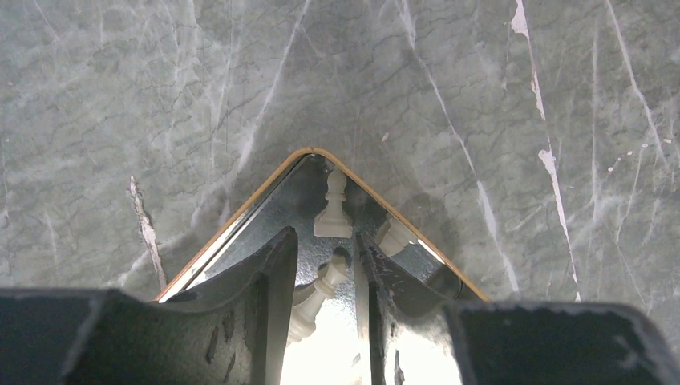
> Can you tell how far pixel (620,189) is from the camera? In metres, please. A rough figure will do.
approx. 0.19 m
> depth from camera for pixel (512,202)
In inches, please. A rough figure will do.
approx. 7 in
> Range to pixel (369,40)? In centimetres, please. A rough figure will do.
approx. 18 cm
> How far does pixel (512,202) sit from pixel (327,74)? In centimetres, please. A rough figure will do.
approx. 12 cm
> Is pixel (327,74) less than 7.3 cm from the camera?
no
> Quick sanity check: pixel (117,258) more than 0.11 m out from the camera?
yes
